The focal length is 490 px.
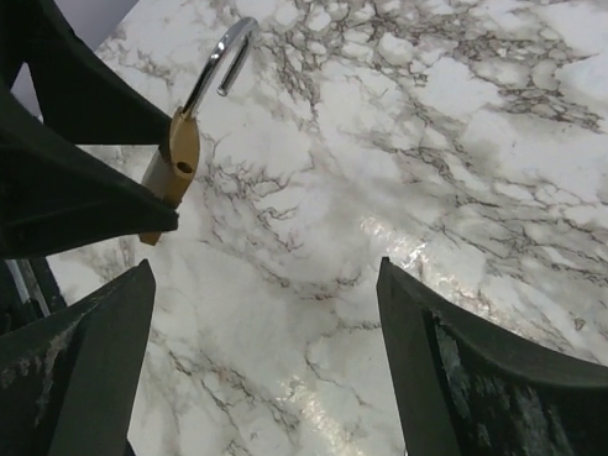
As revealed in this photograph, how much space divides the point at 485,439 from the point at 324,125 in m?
0.341

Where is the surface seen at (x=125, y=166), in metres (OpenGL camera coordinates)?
(-0.186, 0.064, -0.495)

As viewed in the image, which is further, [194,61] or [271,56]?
[194,61]

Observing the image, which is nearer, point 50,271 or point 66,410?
point 66,410

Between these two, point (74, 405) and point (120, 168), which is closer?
point (74, 405)

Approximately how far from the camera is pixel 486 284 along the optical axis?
11.55 inches

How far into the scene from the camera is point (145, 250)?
435 millimetres

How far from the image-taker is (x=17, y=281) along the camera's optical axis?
504mm

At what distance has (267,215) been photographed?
1.268 feet

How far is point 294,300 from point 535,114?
0.668 feet

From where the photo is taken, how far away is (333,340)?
1.061 ft

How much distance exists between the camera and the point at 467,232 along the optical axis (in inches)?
12.20

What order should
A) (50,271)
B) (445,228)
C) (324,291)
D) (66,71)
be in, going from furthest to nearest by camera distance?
(50,271) > (324,291) > (445,228) > (66,71)

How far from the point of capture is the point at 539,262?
28.5 centimetres

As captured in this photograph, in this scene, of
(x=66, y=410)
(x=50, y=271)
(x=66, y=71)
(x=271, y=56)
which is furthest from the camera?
(x=50, y=271)

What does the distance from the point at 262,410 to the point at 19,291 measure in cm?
32.4

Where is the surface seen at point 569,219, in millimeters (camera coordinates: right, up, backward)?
(154, 5, -286)

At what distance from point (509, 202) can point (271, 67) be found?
0.828ft

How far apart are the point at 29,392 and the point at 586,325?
270mm

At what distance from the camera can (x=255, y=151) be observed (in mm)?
418

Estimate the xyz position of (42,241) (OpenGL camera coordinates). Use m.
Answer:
(-0.124, -0.006, -0.224)

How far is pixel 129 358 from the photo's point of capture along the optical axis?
12.6 centimetres

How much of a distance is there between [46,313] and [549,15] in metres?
0.503
